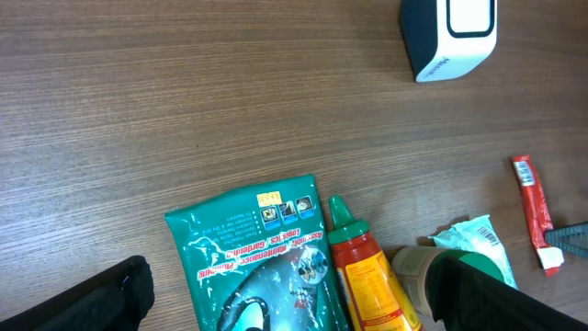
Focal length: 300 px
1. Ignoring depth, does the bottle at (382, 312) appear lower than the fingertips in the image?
yes
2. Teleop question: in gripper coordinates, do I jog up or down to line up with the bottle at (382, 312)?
down
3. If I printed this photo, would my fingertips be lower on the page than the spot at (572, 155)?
yes
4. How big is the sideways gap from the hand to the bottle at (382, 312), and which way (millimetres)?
right 75 millimetres
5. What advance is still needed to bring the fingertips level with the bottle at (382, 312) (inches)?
4.0 inches
